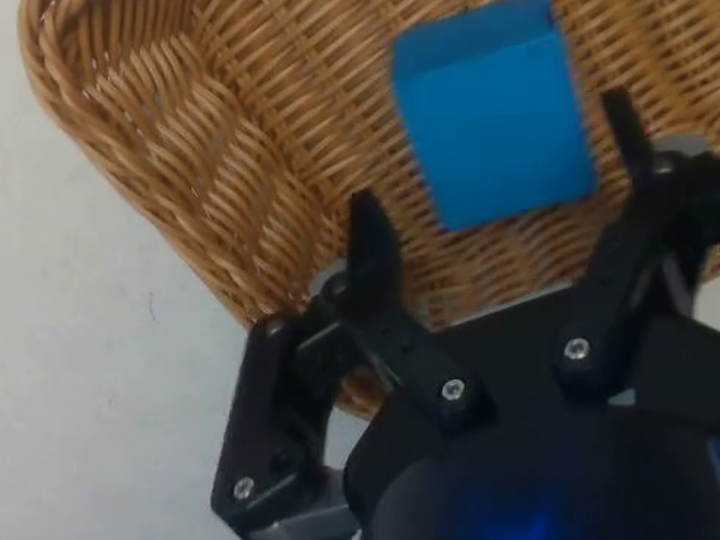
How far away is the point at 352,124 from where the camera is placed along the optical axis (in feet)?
1.03

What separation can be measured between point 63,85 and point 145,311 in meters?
0.14

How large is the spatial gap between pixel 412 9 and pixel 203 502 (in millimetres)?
255

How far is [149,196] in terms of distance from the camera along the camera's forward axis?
0.915 feet

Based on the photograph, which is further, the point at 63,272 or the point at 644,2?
the point at 63,272

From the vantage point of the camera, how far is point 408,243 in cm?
33.4

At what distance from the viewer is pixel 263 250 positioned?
0.996 ft

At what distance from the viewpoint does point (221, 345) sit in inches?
15.03

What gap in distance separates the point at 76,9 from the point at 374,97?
10.0cm

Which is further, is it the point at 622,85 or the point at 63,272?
the point at 63,272

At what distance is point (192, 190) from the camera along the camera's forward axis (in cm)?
28.8

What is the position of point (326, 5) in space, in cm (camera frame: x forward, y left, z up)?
(29.3, 1.1, 8.6)

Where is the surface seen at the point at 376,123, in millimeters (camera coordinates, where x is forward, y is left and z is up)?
(313, -6, 51)

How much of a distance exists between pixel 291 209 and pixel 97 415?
0.16m

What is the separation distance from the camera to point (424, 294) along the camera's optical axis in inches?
13.34

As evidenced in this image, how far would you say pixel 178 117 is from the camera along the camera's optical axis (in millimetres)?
293

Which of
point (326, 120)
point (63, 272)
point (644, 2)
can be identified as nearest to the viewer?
point (644, 2)

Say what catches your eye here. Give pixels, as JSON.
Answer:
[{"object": "blue cube", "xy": [497, 107]}]
